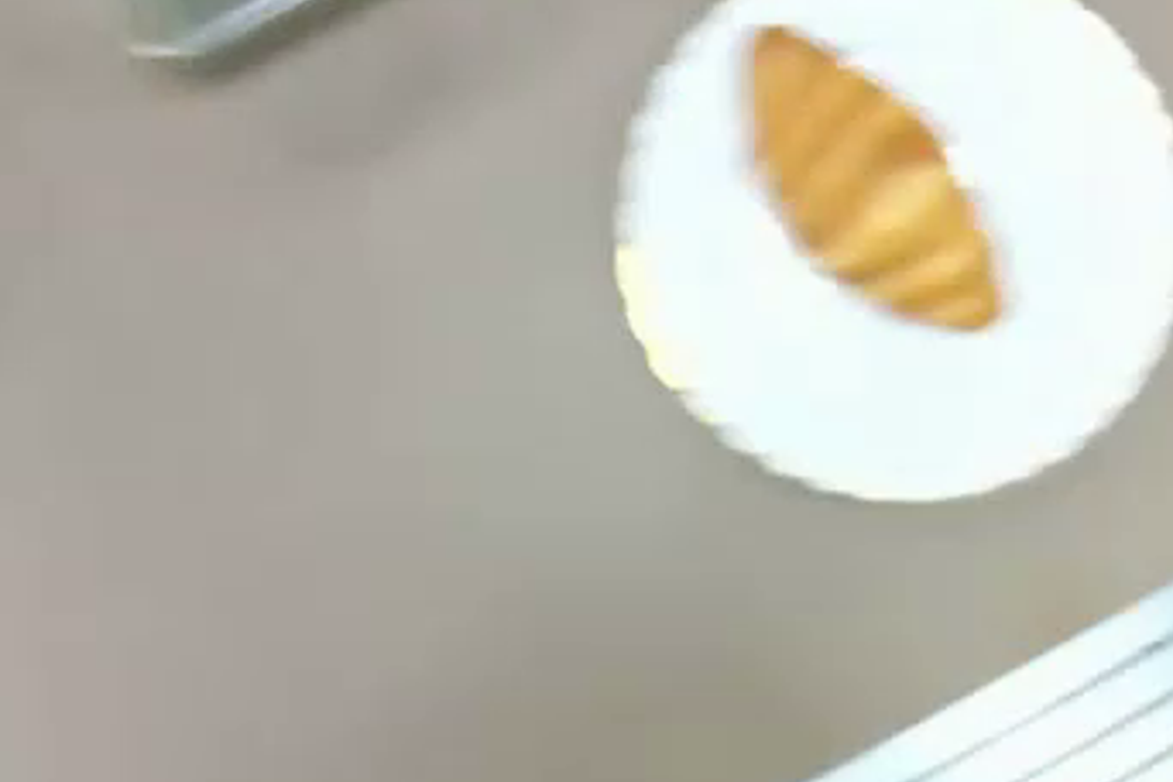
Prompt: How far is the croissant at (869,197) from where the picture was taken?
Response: ~0.442 m

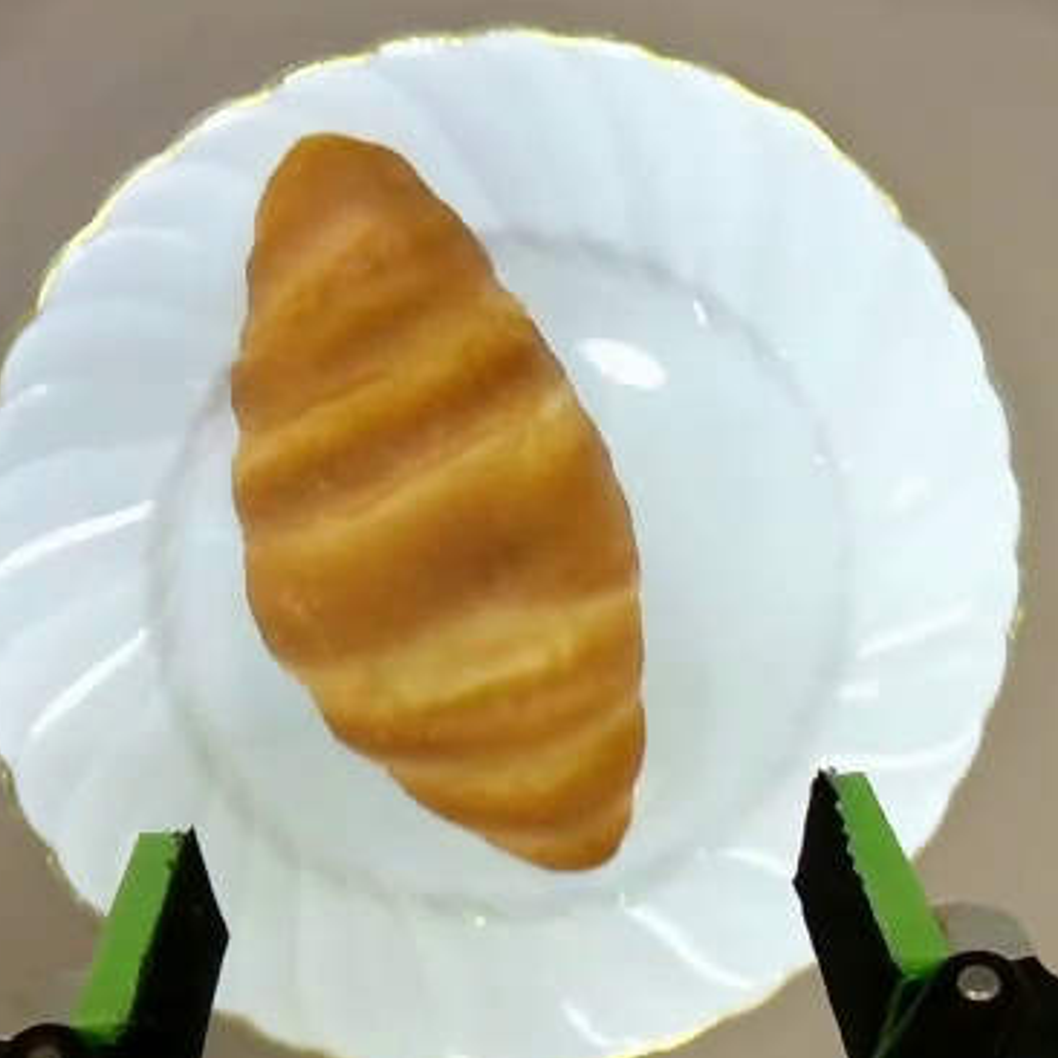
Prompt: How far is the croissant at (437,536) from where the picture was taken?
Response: ~0.166 m

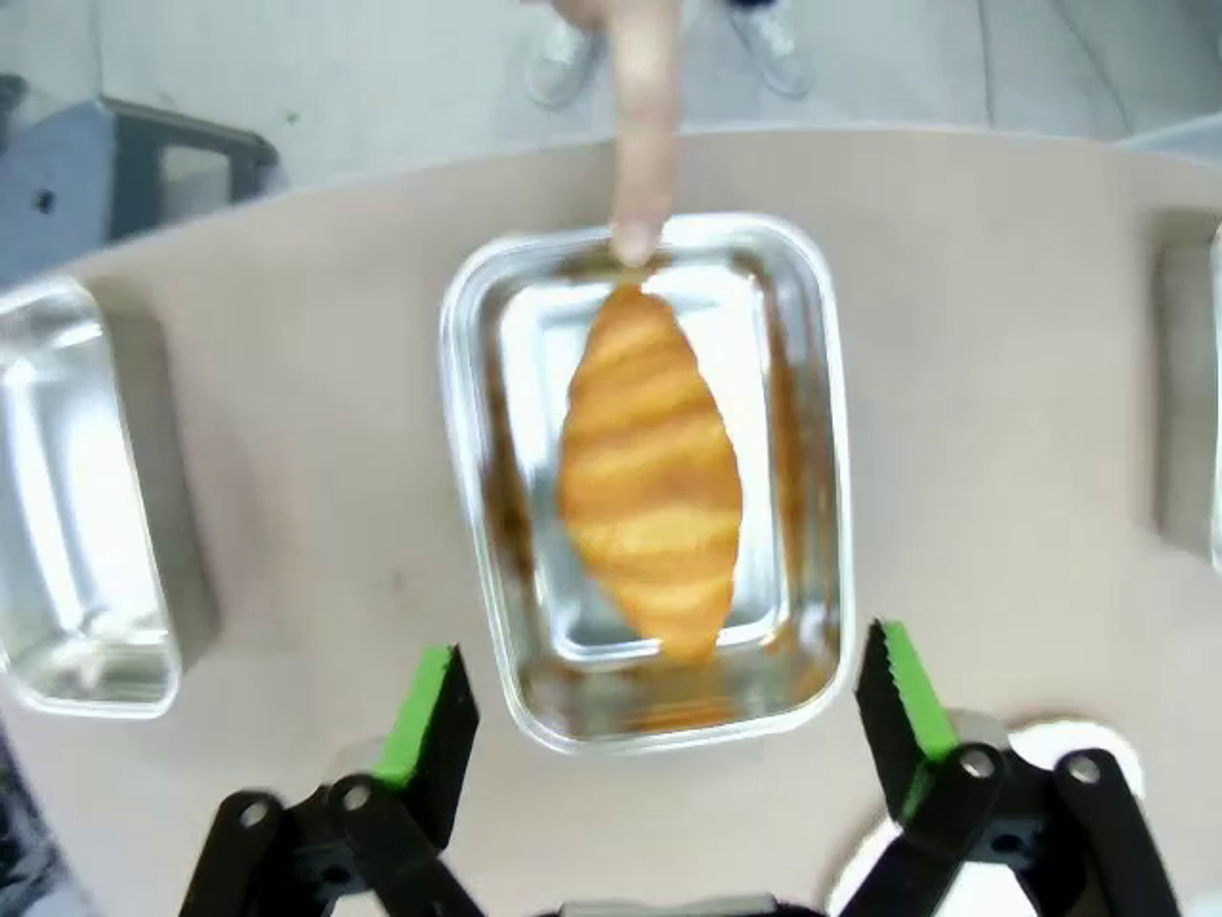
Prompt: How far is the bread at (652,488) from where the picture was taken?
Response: ~0.236 m

